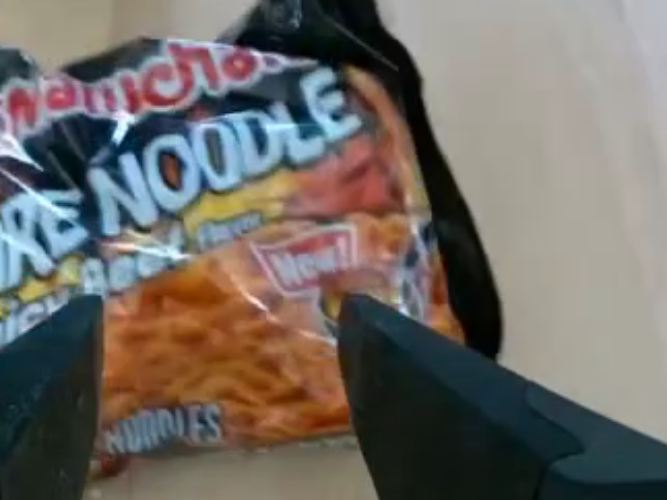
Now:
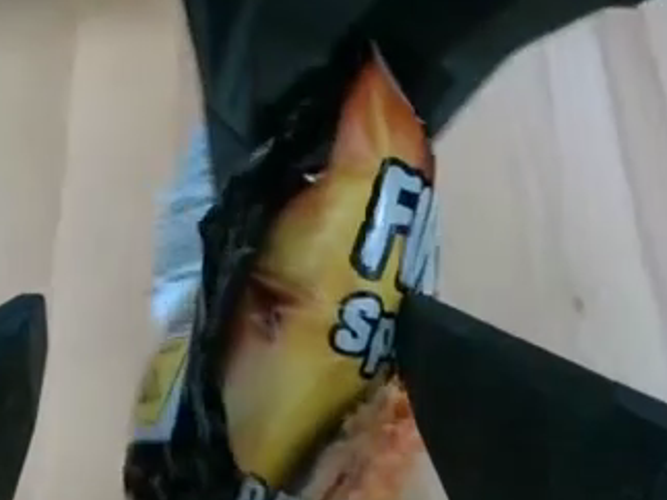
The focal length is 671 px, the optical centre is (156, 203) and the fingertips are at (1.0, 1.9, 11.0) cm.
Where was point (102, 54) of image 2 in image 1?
[19, 20]
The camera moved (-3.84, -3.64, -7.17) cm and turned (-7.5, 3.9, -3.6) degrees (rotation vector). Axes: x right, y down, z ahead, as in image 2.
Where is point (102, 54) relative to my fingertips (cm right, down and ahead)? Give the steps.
Match in image 1: (19, 20)
Lens distortion: small
Without the rotation = (19, 20) rotated by (7.5, -3.9, 3.6) degrees = (-22, -93)
Disparity in y = -93 - 54 = -147 px
Pixels from centre = -93 - 203 = -296 px
Depth = (focal length * move down - pixels from centre * move ahead) / disparity = (671 * (-3.64) - (-296) * (-7.17)) / (-147) = (-2442.44 - 2122.32) / (-147) = -4564.76 / (-147) = 31.1 cm
Right of the camera = (x - centre x) * depth / focal length = (102 - 156) * 31.1 / 671 = -2.5 cm
Down from the camera = (y - centre y) * depth / focal length = (54 - 203) * 31.1 / 671 = -6.9 cm
From the fingertips = (right, down, depth) - fingertips = (-2.5, -6.9, 31.1) - (1.0, 1.9, 11.0) = (-3.5, -8.8, 20.1) cm
If I closed now, would that point be between the fingertips? no
